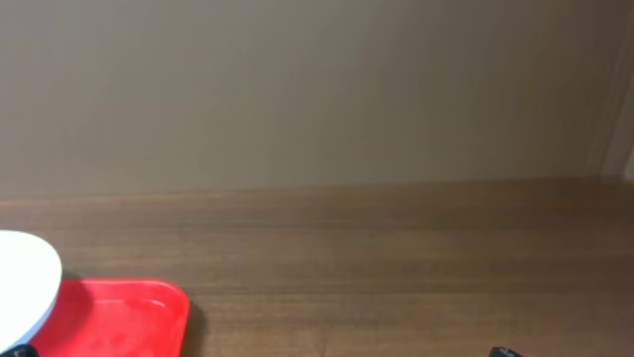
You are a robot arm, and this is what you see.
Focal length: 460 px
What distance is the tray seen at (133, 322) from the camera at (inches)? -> 14.2
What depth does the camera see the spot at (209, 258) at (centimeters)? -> 46.1
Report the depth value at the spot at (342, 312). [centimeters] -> 39.1
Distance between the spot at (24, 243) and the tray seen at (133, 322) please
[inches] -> 5.6
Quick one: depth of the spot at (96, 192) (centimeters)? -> 59.5
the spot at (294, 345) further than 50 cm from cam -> no
